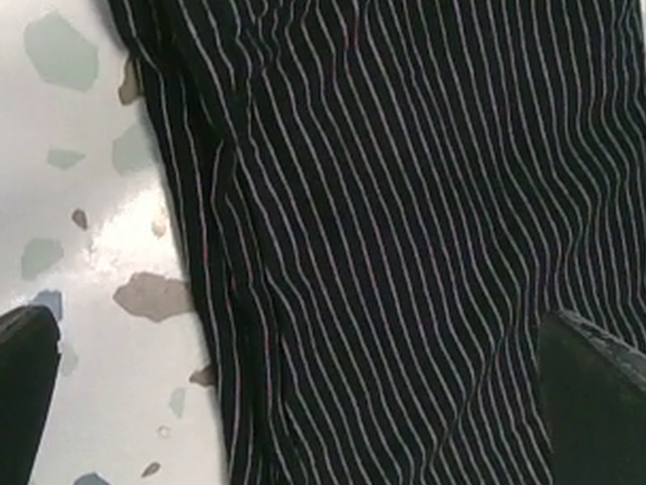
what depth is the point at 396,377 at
It's 253 mm away.
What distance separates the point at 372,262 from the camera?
Depth: 237 mm.
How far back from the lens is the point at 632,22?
Roughly 254 mm.
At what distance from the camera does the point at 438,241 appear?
Around 246 mm.
